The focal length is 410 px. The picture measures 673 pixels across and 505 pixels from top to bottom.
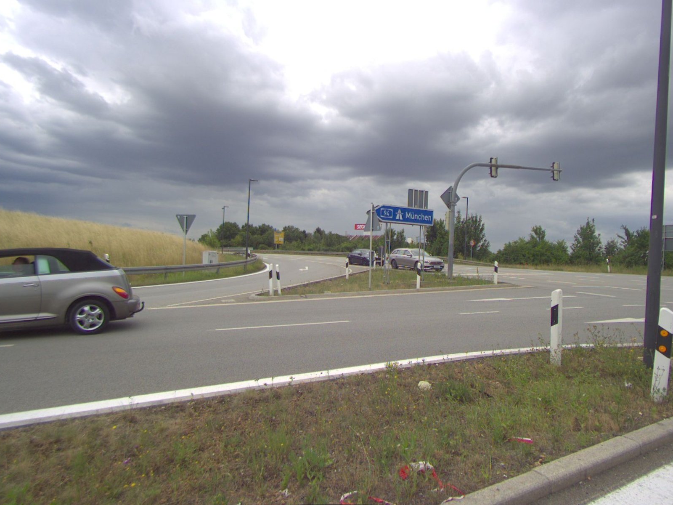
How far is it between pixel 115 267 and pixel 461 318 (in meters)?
7.07

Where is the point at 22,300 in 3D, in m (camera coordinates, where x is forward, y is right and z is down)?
(6.95, -5.22, 0.77)

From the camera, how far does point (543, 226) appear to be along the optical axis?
4514 centimetres

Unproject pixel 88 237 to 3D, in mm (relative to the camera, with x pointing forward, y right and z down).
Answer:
(22683, -13455, -768)

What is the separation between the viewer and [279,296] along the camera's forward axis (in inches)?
510

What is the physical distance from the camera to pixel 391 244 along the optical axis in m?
67.3

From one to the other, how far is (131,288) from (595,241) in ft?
157

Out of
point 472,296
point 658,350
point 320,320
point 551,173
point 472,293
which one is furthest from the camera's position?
point 551,173

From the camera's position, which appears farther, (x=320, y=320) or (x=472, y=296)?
(x=472, y=296)

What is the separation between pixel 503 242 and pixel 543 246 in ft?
13.3

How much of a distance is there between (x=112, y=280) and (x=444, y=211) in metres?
16.8

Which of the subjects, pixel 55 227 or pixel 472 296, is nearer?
pixel 472 296

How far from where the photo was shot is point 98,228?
30486mm

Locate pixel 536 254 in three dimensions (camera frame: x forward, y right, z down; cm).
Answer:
(4386, 2129, 25)

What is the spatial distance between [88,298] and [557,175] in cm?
2476

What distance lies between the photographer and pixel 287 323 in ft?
27.6

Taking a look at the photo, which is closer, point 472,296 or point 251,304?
point 251,304

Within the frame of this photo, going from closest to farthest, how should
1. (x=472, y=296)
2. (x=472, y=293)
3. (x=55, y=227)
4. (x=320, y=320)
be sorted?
(x=320, y=320)
(x=472, y=296)
(x=472, y=293)
(x=55, y=227)

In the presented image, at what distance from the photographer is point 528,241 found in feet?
146

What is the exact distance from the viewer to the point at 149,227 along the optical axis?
35.3 m

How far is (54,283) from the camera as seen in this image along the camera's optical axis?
7.18m

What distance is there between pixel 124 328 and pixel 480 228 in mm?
48468

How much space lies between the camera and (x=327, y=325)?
27.1 feet
